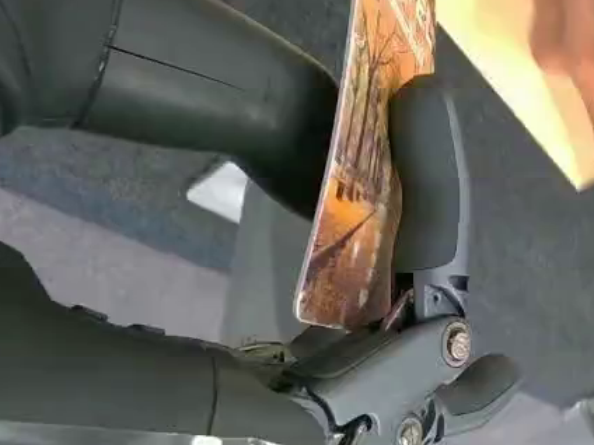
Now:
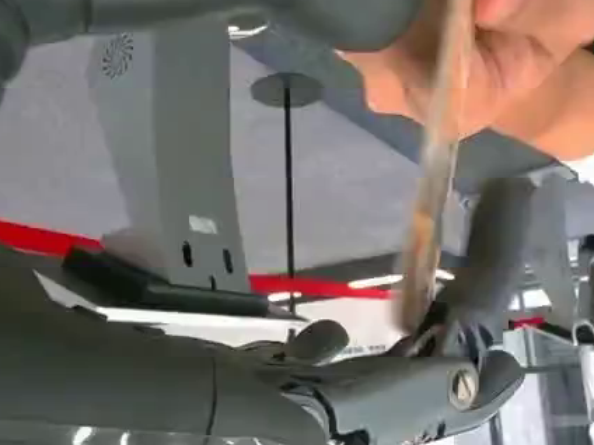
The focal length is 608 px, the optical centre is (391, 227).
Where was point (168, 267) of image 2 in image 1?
out of view
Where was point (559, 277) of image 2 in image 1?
out of view
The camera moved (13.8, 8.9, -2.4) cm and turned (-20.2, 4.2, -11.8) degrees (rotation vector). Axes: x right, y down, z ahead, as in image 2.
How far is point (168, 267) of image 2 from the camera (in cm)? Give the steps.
In image 1: out of view, so can't triangulate
Estimated depth ≈ 89.9 cm
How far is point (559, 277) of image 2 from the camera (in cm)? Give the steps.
In image 1: out of view, so can't triangulate
Estimated depth ≈ 266.1 cm
